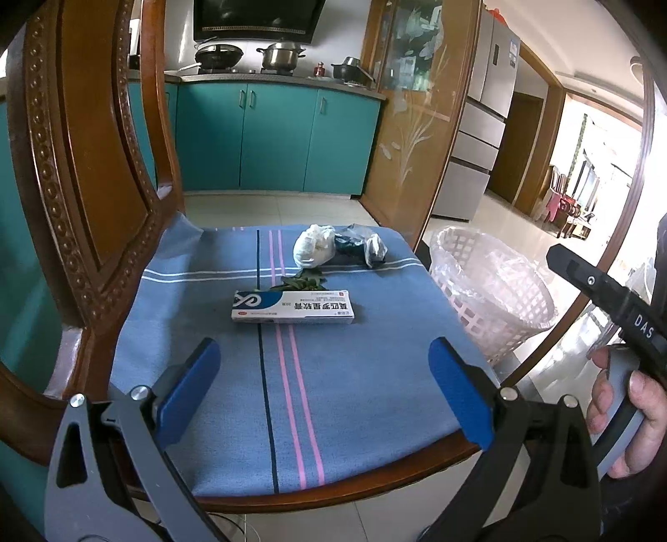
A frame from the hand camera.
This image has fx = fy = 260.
Input: Which would the camera see as farther away: the point at <475, 139> or the point at <172, 114>?
Output: The point at <475, 139>
Input: Tell me how far into the scene the point at <423, 104> sits, measured from the camera.
Output: Around 1.030 metres
Input: Judge whether the point at <277, 455> lies more than 0.09 metres away from the camera. Reply YES or NO.
Output: YES
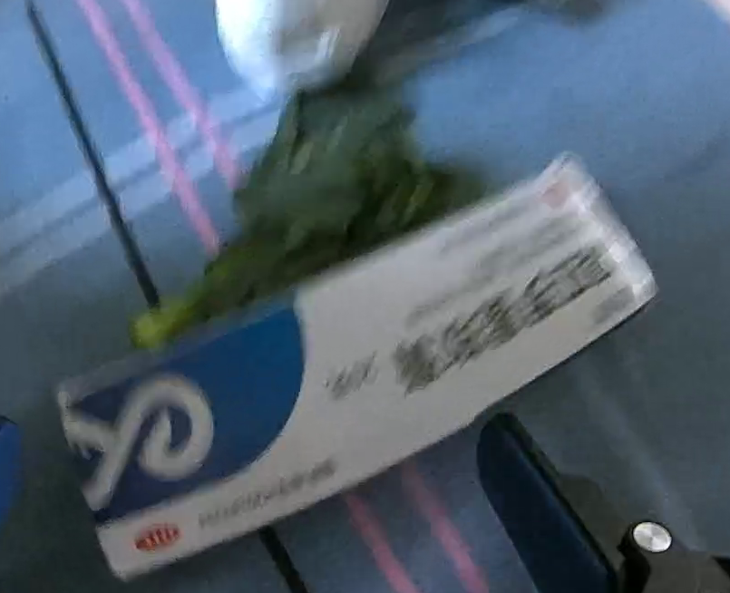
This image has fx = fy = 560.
Input: Which would the camera see as farther away: the point at <175, 425> or the point at <203, 278>?
Output: The point at <203, 278>
Input: Tell me how far into the scene the point at <451, 74> sits, measured from the camera.
Output: Around 0.163 metres
Input: Judge whether the point at <47, 476> lies more than 0.076 metres away from the camera. Reply YES or NO.
Output: YES
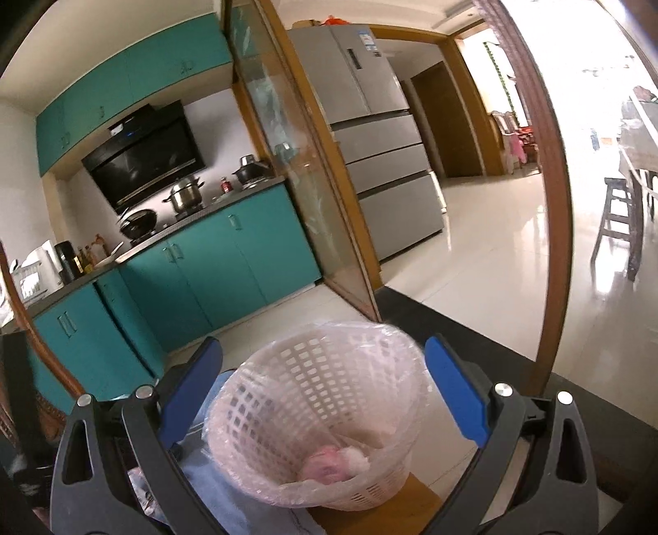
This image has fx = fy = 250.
Input: Which would the camera see as farther away: the point at <488, 168> or the point at <202, 309>?
Output: The point at <488, 168>
Input: Tell me how far into the scene the point at <326, 104> sits, measured from the camera.
Output: Around 1.357 metres
Input: Judge whether the point at <522, 187> lies more than 1 metre away from the camera. Reply YES or NO.
Output: YES
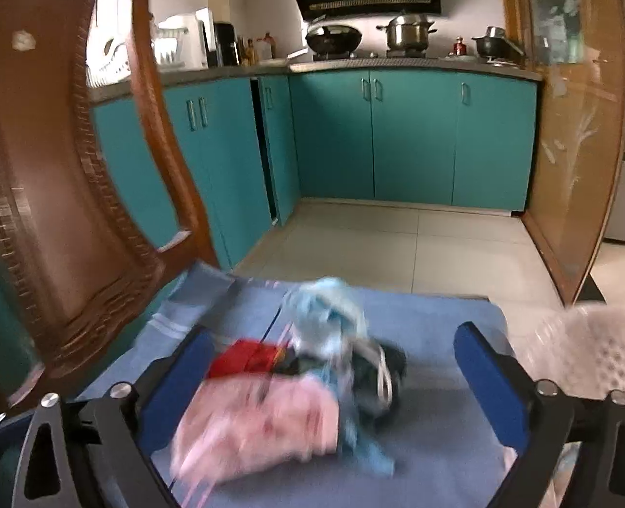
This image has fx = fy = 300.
Input: Which would the camera see as farther away: the point at <171, 391> or the point at <276, 203>?
Output: The point at <276, 203>
Input: Tell me how far into the scene the point at <510, 189> sits, measured from the camera.
Output: Around 1.267 metres
Input: Judge whether the point at <139, 89> lies more than 0.1 metres away from the camera. Reply YES or NO.
Output: YES
